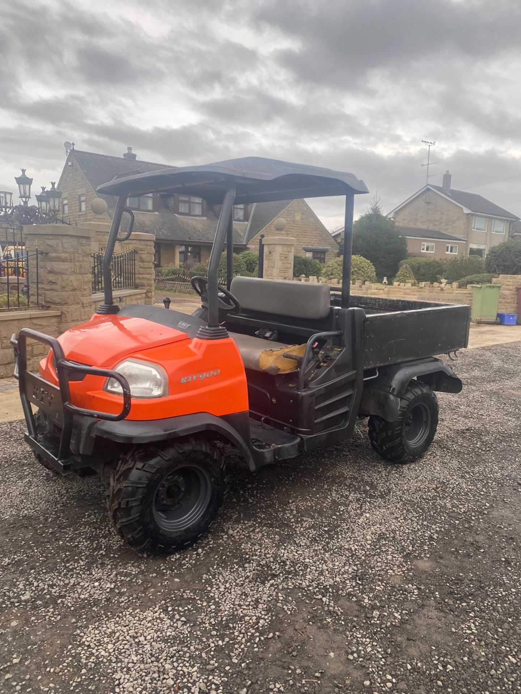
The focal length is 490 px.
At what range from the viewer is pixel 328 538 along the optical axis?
3246 mm

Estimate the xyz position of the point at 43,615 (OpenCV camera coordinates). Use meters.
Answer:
(-1.11, 1.37, 2.48)

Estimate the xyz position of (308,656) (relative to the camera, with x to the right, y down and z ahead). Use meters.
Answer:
(0.22, 1.45, 2.28)

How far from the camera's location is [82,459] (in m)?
2.95

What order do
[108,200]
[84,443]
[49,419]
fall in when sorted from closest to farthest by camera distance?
[84,443]
[49,419]
[108,200]

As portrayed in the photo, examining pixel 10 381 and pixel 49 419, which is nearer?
pixel 49 419

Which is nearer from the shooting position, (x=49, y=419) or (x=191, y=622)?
(x=191, y=622)

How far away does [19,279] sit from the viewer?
37.8 feet

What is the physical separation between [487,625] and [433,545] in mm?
709

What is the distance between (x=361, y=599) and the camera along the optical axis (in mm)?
2682

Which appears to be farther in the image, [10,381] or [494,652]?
[10,381]

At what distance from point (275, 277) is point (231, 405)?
513 inches

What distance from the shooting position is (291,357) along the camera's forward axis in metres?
3.77

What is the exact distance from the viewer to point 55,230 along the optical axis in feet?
24.1

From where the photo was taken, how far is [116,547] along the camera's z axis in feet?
10.0

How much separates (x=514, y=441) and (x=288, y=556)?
3428 millimetres

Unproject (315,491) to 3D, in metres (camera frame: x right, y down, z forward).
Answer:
(0.44, 1.16, 3.91)

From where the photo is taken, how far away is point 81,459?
295 cm

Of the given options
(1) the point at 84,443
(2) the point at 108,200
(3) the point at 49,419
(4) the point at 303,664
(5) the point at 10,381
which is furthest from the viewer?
(2) the point at 108,200

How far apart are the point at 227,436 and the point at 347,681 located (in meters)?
1.40

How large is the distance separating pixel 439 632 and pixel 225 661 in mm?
1093

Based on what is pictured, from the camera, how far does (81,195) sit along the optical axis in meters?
29.0

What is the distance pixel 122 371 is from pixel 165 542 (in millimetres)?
1049
